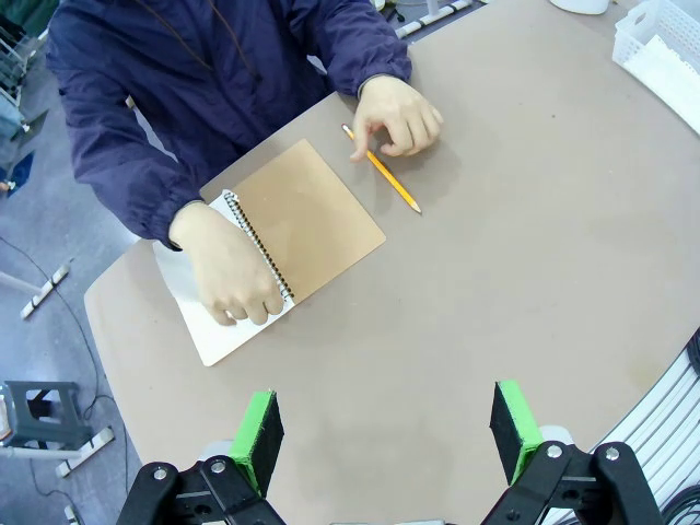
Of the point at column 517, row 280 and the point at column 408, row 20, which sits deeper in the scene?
point at column 408, row 20
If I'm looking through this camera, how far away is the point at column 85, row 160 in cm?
43.4
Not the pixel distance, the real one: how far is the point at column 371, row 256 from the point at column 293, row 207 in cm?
13.0
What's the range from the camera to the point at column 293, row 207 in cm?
52.3
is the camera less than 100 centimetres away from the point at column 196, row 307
Yes.
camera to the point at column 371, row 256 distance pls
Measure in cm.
47.6
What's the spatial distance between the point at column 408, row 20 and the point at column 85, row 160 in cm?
190.3
